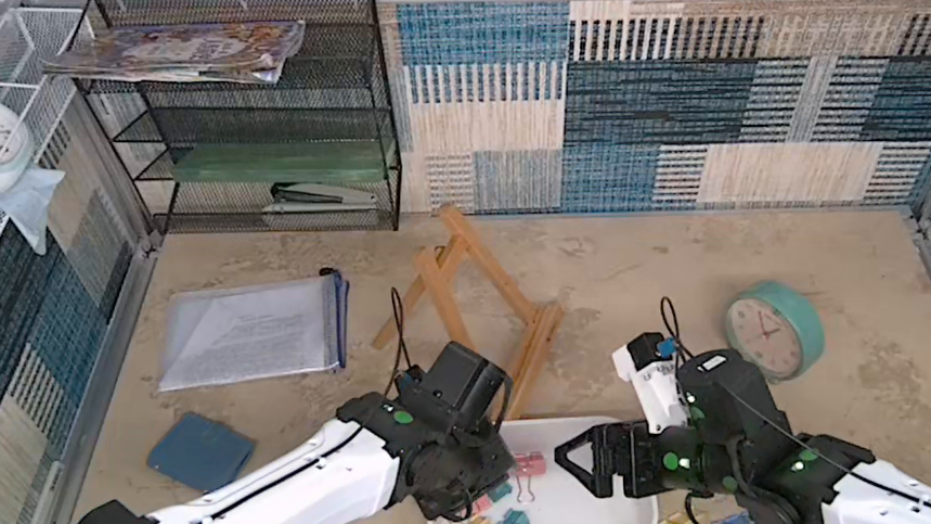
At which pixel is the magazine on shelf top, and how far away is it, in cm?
(167, 51), 89.1 cm
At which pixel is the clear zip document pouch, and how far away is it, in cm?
(297, 326), 108.9 cm
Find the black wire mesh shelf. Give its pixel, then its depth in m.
(315, 145), 1.150 m
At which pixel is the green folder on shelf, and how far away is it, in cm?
(326, 163), 102.4 cm
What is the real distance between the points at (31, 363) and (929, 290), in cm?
116.9
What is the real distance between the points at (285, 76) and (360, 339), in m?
0.373
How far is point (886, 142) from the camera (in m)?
1.172
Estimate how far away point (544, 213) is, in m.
1.261
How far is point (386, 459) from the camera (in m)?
0.594
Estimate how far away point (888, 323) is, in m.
1.103
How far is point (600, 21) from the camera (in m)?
1.025
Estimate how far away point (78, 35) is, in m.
0.897
